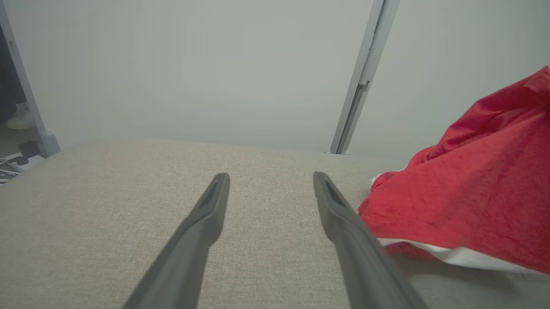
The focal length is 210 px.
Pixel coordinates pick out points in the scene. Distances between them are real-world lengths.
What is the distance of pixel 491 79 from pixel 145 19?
3.650ft

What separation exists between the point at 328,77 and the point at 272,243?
1.920ft

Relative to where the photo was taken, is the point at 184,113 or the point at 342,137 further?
the point at 342,137

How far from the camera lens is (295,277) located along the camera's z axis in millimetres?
204

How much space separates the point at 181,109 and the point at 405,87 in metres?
0.736

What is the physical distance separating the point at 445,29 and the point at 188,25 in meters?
0.755

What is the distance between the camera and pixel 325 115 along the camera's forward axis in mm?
722

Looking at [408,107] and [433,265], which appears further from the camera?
[408,107]

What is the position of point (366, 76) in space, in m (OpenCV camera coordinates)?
(0.296, -0.288, 0.678)

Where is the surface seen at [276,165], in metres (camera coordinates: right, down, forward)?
(0.002, 0.002, 0.383)

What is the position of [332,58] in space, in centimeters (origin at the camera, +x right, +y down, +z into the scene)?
(17.3, -32.2, 63.4)

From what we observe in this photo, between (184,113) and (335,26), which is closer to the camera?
(335,26)

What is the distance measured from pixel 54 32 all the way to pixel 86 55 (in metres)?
0.089

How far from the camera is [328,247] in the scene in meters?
0.236

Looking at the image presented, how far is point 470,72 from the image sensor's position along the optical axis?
68.8 centimetres

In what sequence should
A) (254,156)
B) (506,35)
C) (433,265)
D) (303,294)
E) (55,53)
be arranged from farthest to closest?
(506,35), (55,53), (254,156), (433,265), (303,294)

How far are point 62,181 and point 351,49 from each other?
2.399 feet

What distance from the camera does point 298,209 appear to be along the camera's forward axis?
28.3 centimetres

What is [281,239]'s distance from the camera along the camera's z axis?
239 mm

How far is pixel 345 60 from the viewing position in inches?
25.24

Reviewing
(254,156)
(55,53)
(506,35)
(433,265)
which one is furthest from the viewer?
(506,35)

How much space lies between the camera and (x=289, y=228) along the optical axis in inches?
9.92

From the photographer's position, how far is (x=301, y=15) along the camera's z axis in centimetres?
56.9
